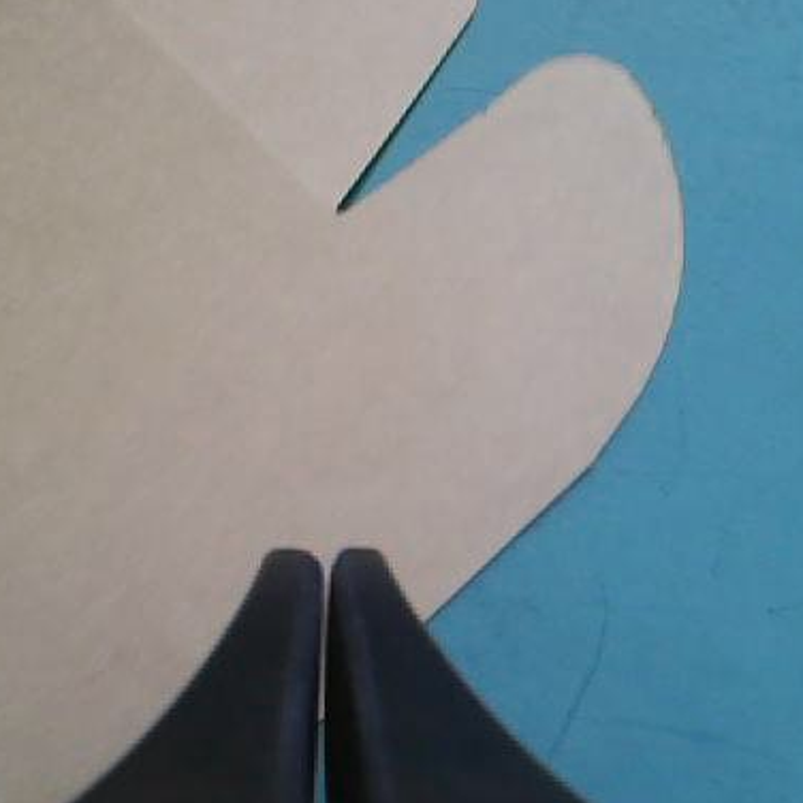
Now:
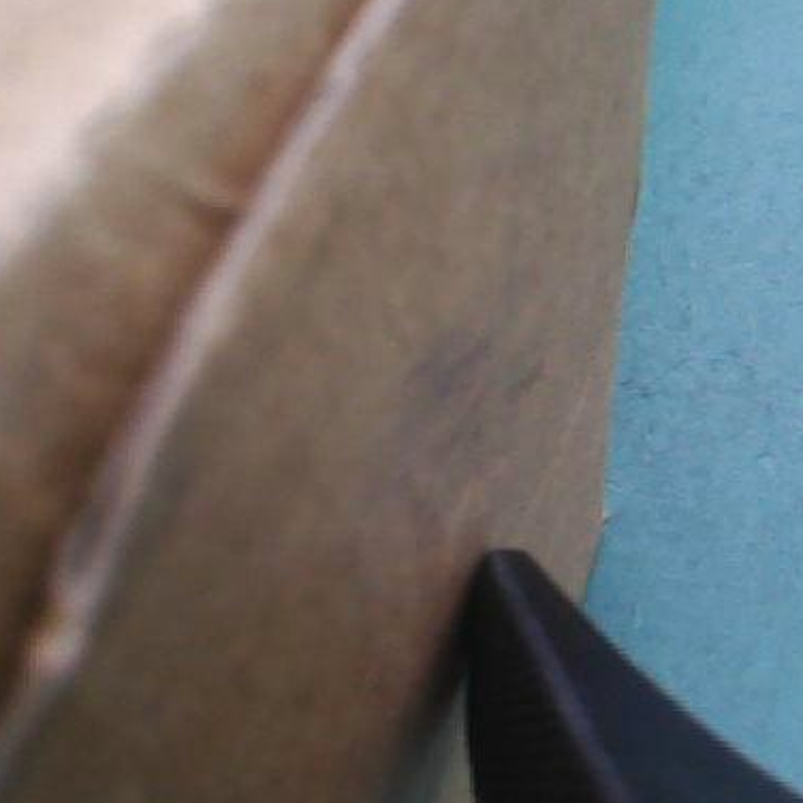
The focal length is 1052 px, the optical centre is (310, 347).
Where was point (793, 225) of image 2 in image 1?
out of view
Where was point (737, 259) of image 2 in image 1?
out of view
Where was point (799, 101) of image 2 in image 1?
out of view
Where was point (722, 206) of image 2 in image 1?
out of view
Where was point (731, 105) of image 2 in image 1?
out of view
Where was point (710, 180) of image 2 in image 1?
out of view
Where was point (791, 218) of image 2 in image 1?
out of view
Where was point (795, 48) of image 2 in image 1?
out of view
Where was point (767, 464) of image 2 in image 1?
out of view
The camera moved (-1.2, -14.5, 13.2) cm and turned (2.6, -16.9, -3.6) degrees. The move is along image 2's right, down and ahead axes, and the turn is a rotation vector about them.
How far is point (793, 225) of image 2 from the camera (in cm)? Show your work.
In image 1: out of view, so can't triangulate
Depth by eye ≈ 24.9 cm
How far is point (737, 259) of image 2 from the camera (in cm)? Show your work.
In image 1: out of view, so can't triangulate
Depth by eye ≈ 24.8 cm
